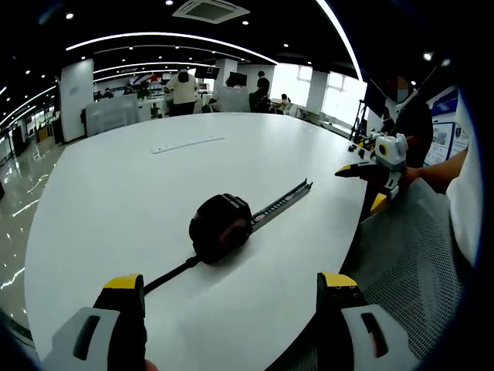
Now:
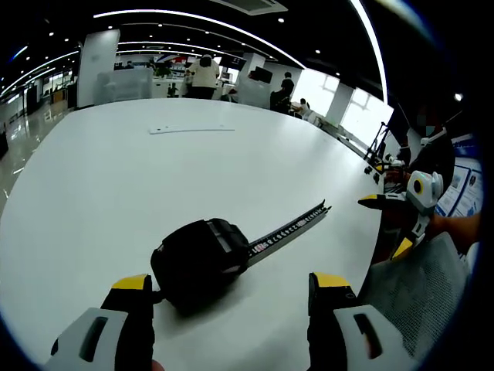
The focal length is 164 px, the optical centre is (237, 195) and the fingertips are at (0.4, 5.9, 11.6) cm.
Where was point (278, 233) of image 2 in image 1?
[271, 207]
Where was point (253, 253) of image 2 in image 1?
[255, 221]
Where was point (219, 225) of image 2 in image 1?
[228, 196]
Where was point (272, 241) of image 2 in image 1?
[268, 212]
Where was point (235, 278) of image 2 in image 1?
[245, 240]
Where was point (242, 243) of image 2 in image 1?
[244, 204]
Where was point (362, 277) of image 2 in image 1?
[351, 234]
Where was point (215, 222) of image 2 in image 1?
[226, 195]
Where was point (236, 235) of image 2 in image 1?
[239, 200]
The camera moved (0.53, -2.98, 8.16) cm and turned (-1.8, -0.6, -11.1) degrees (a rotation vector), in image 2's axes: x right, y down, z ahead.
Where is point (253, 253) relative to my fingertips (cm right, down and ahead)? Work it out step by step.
In image 1: (255, 221)
Lens distortion: small
Without the rotation = (255, 221) rotated by (1.8, 0.6, 11.1) degrees = (252, 219)
Parallax in y = 219 - 253 = -34 px
Pixels from centre = 219 - 195 = 24 px
Depth = (focal length * move down - pixels from centre * move ahead) / parallax = (164 * (-2.98) - 24 * 8.16) / (-34) = (-488.72 - 195.84) / (-34) = -684.56 / (-34) = 20.1 cm
Right of the camera: about 2.1 cm
Down from the camera: about 7.3 cm
Offset = (right, down, depth) - fingertips = (2.1, 7.3, 20.1) - (0.4, 5.9, 11.6) = (1.7, 1.4, 8.5) cm
Between the fingers? no
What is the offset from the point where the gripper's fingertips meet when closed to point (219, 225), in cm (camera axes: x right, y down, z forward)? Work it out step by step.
In image 1: (228, 196)
Lens distortion: small
Without the rotation = (228, 196) rotated by (1.8, 0.6, 11.1) degrees = (230, 189)
Parallax in y = 189 - 225 = -36 px
Pixels from centre = 189 - 195 = -6 px
Depth = (focal length * move down - pixels from centre * move ahead) / parallax = (164 * (-2.98) - (-6) * 8.16) / (-36) = (-488.72 - (-48.96)) / (-36) = -439.76 / (-36) = 12.2 cm
Right of the camera = (x - centre x) * depth / focal length = (219 - 237) * 12.2 / 164 = -1.3 cm
Down from the camera = (y - centre y) * depth / focal length = (225 - 195) * 12.2 / 164 = 2.2 cm
Offset = (right, down, depth) - fingertips = (-1.3, 2.2, 12.2) - (0.4, 5.9, 11.6) = (-1.7, -3.7, 0.6) cm
Between the fingers? no
